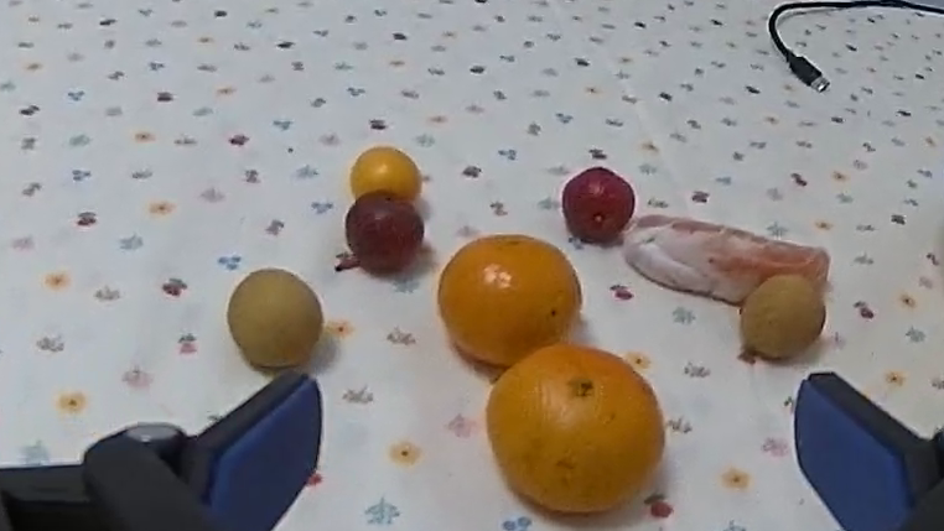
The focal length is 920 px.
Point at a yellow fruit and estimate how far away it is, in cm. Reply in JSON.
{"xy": [570, 422], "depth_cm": 20.6}
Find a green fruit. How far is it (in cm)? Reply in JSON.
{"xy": [274, 311], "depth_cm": 23.3}
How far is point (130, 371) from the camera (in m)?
0.23
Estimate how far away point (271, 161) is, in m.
0.32
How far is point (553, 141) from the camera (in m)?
0.38
